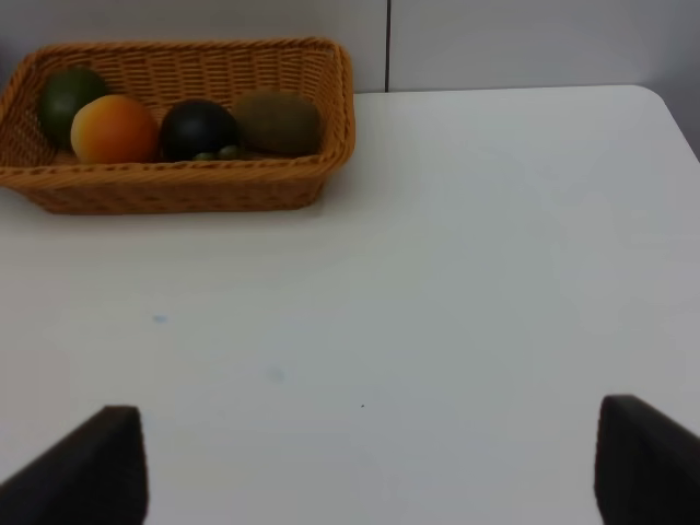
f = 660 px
State the lateral offset of the light basket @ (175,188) with respect to the gripper tips.
A: right 13.8 cm
B: left 13.8 cm
-> B
How far does the TCP still need to travel forward to reach the level of the light basket?
A: 381.8 cm
B: 179.5 cm
C: 39.7 cm
D: 84.4 cm
-> C
